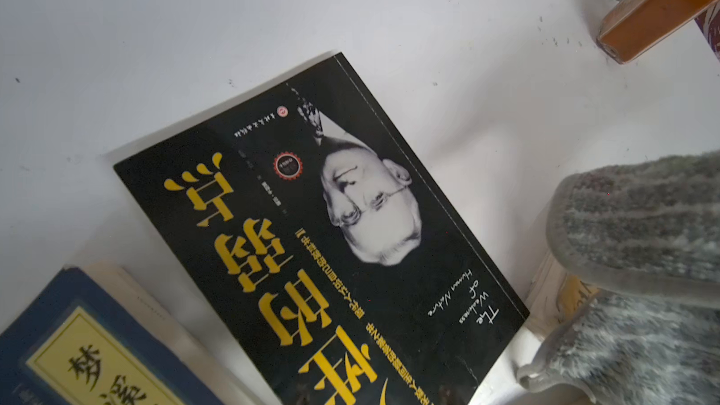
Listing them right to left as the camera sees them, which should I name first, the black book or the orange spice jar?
The orange spice jar.
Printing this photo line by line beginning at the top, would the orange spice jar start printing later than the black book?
No.
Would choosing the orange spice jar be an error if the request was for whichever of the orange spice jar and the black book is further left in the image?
Yes.
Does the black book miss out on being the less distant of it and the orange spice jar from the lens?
No.
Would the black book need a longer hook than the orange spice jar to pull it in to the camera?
No.
